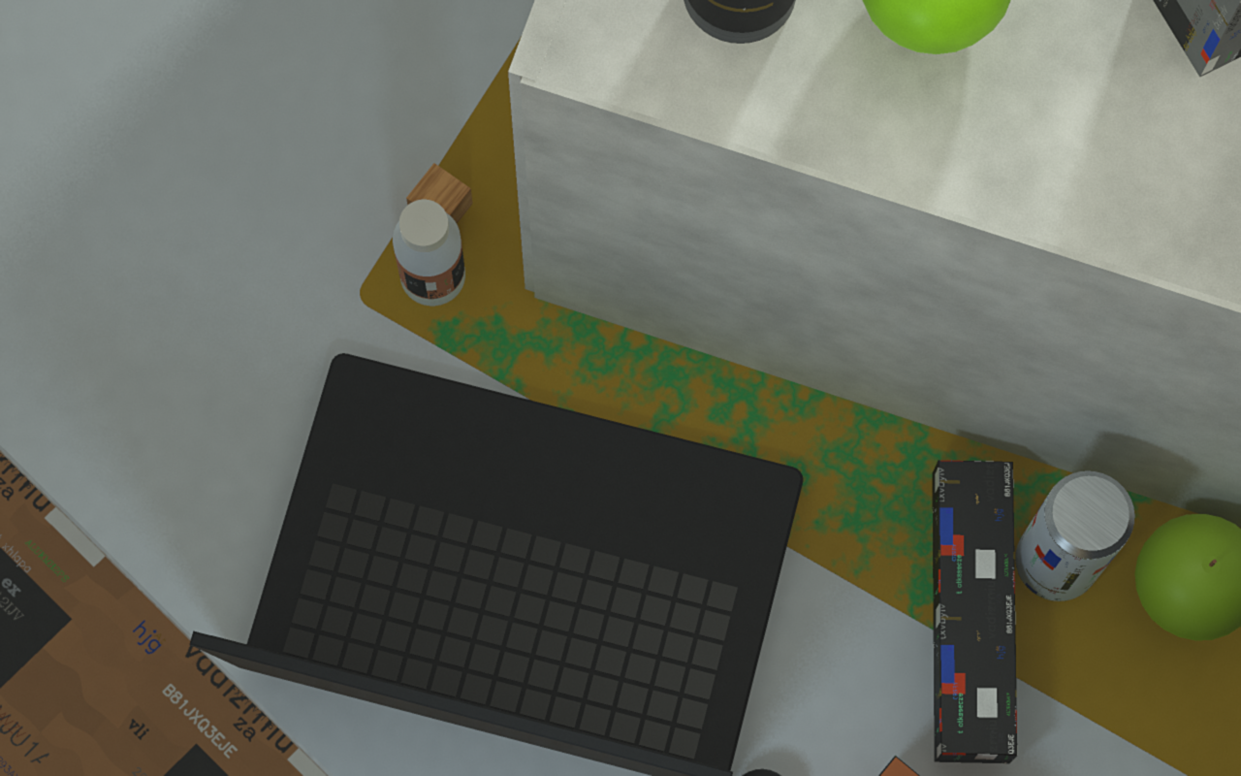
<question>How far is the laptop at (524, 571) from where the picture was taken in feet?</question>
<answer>About 6.0 ft</answer>
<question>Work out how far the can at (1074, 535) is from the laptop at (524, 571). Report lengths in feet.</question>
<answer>About 1.1 ft</answer>
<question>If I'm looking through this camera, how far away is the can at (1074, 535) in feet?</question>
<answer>About 5.6 ft</answer>
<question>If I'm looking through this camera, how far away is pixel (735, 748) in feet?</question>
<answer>About 5.9 ft</answer>
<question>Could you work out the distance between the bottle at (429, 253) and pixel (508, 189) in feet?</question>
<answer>About 0.4 ft</answer>
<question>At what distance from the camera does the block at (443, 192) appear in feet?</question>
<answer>About 6.2 ft</answer>
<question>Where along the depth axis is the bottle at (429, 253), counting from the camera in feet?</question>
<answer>About 5.9 ft</answer>
